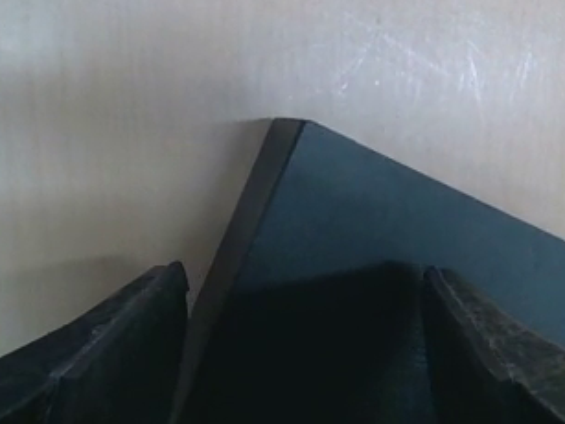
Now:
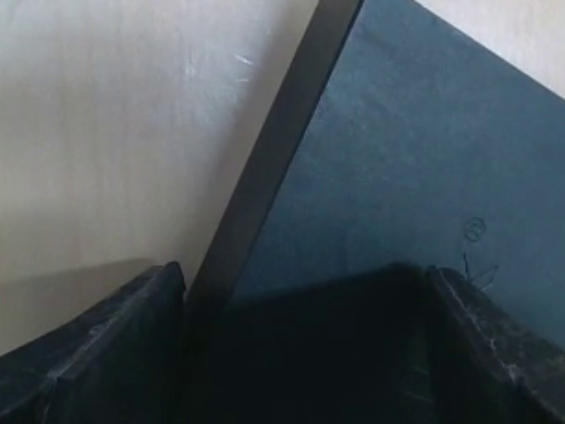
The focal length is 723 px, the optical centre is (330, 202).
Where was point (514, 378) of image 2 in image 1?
on the gripper
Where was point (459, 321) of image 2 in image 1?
on the gripper
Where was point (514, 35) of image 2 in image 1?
[475, 127]
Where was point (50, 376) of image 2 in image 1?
on the gripper
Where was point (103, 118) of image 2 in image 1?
[53, 234]
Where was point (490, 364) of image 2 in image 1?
on the gripper
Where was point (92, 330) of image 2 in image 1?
on the gripper
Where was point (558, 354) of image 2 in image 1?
on the gripper
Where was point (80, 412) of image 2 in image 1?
on the gripper
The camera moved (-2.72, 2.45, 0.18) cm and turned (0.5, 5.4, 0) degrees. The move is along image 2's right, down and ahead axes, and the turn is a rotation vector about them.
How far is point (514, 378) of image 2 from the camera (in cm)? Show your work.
In image 1: it moves with the camera, so can't triangulate
Depth ~ 8.7 cm
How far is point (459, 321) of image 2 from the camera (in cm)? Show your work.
In image 1: it moves with the camera, so can't triangulate
Depth ~ 11.2 cm
